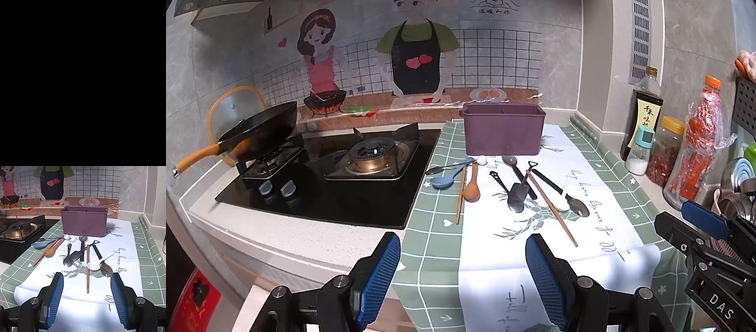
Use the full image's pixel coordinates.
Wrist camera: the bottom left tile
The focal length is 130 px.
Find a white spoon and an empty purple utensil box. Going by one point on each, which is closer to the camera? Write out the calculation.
White spoon: at (94, 266), depth: about 36.2 cm
Empty purple utensil box: at (84, 221), depth: about 50.9 cm
Comparison: 36.2 < 50.9
Closer to the camera: white spoon
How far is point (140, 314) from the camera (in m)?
0.063
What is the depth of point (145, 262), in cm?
37.4
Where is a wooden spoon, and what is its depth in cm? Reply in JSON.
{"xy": [51, 250], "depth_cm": 42.8}
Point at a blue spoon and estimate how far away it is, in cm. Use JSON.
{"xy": [41, 244], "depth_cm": 46.9}
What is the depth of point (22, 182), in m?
0.742
